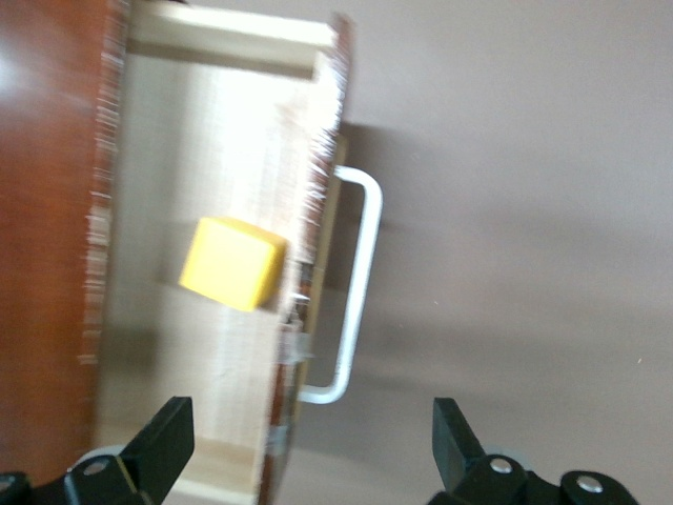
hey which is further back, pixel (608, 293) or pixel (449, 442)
Pixel (608, 293)

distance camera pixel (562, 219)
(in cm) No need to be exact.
40 centimeters

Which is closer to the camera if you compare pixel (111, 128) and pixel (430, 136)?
Pixel (111, 128)

